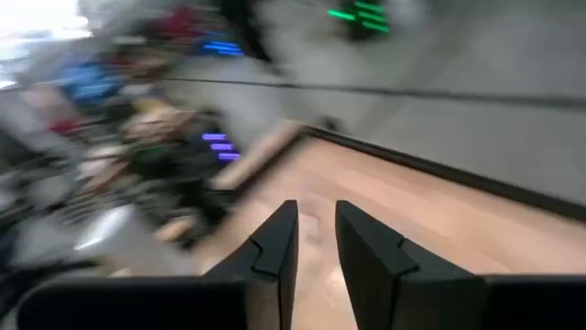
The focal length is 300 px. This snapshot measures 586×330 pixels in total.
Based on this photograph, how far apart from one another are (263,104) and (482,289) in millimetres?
3709

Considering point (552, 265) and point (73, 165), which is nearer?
point (552, 265)

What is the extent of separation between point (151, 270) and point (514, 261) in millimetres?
645

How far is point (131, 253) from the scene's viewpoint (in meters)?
0.60

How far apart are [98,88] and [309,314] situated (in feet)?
10.59

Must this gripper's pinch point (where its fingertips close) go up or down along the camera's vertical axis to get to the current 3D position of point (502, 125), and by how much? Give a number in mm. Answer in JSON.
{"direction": "up", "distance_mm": 227}

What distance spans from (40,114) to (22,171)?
0.88 m

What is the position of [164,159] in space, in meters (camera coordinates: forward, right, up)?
(0.605, -0.260, 0.006)

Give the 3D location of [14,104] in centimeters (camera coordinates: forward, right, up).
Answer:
(254.8, -240.1, 49.8)

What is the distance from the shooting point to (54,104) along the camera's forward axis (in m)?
2.68

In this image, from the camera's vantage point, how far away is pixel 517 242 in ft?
1.30

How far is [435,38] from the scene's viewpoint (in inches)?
106.70

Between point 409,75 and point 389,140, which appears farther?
point 409,75

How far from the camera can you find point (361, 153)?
0.69 m

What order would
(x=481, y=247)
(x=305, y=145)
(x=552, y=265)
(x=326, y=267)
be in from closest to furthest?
(x=552, y=265) < (x=481, y=247) < (x=326, y=267) < (x=305, y=145)

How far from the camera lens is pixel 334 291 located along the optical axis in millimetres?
476

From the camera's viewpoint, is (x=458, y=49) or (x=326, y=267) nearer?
(x=326, y=267)

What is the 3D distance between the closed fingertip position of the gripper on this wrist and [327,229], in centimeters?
48.4

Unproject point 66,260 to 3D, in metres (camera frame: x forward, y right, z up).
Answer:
(0.645, -0.494, -0.215)

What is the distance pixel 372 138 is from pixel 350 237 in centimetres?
210.3

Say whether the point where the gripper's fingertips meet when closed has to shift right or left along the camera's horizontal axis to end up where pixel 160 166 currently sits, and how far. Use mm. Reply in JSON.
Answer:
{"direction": "left", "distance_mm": 280}

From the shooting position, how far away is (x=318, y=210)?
2.066ft

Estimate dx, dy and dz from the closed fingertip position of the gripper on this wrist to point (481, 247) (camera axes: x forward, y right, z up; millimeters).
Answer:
(304, 255, -101)

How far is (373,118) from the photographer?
90.22 inches

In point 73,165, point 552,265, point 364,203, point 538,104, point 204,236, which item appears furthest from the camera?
point 73,165

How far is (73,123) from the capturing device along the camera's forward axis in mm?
2560

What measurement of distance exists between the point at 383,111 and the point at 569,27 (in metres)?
1.27
